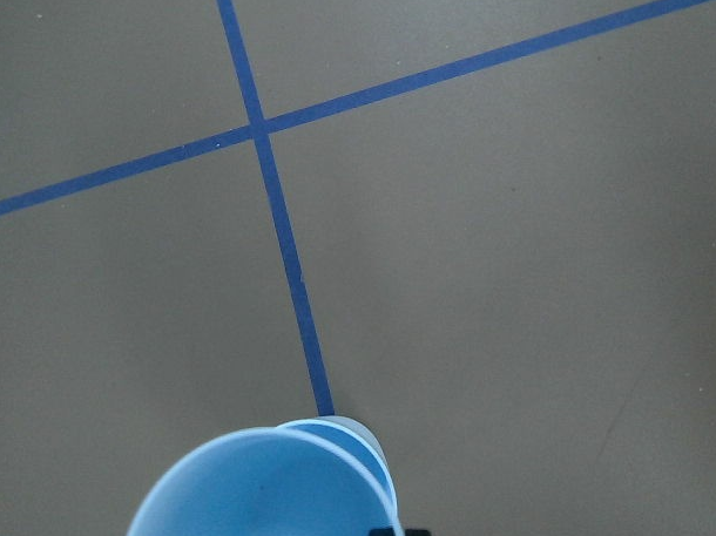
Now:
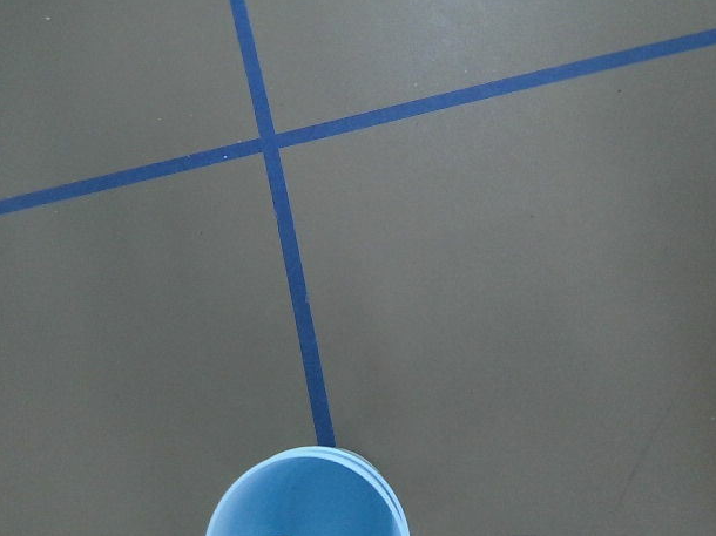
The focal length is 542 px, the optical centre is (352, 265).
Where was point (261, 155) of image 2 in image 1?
[251, 141]
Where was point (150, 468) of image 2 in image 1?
[168, 439]
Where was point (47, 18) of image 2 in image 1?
[38, 15]
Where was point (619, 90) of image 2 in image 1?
[598, 58]
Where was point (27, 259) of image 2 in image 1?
[40, 252]
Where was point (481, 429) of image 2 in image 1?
[469, 393]
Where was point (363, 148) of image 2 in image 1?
[349, 129]
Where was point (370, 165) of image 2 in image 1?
[356, 146]
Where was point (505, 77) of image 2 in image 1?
[485, 51]
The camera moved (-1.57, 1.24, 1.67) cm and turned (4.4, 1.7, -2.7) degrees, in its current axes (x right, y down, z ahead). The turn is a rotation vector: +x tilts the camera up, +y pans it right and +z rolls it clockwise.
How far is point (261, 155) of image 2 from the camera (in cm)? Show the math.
Same point in image 1: (251, 141)
Lens distortion: small
Without the rotation = (251, 141) rotated by (-4.4, -1.7, 2.7) degrees = (241, 179)
Shift in y = 179 - 155 = 24 px
Pixels from centre = 179 - 265 = -86 px
Depth = (focal length * move down - pixels from centre * move ahead) / shift = (542 * 1.24 - (-86) * 1.67) / 24 = (672.08 - (-143.62)) / 24 = 815.7 / 24 = 34.0 cm
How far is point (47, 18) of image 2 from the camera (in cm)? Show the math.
Same point in image 1: (38, 15)
Lens distortion: small
Without the rotation = (38, 15) rotated by (-4.4, -1.7, 2.7) degrees = (38, 46)
Shift in y = 46 - 18 = 28 px
Pixels from centre = 46 - 265 = -219 px
Depth = (focal length * move down - pixels from centre * move ahead) / shift = (542 * 1.24 - (-219) * 1.67) / 28 = (672.08 - (-365.73)) / 28 = 1037.81 / 28 = 37.1 cm
